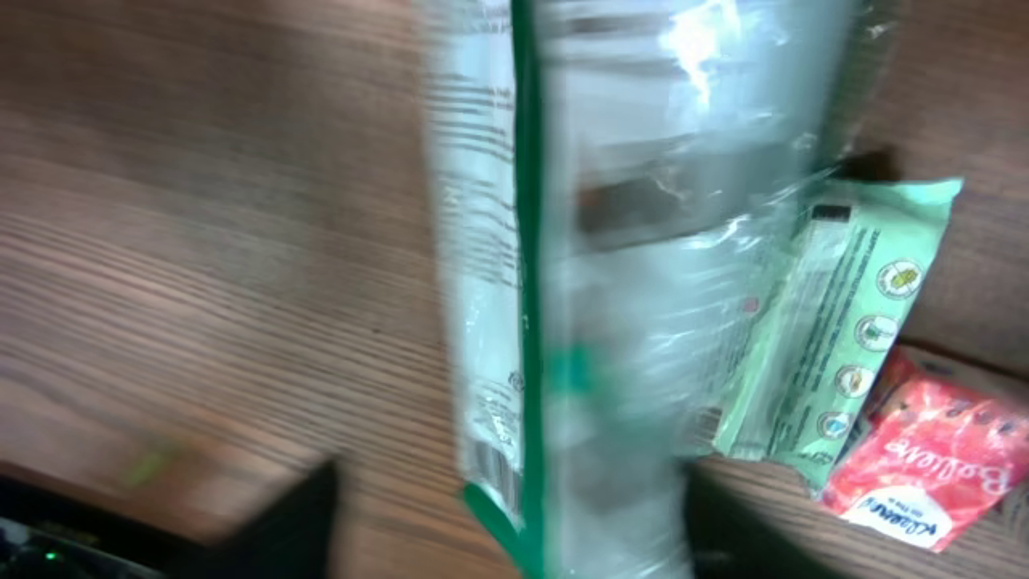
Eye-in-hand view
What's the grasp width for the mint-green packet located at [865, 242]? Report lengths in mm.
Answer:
38 mm
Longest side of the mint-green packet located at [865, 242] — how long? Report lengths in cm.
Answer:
10.2 cm
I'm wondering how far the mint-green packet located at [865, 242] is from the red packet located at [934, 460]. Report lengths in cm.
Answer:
8.8 cm
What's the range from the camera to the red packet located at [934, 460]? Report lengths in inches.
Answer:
7.1 in
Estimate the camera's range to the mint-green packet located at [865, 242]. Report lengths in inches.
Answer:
6.2 in
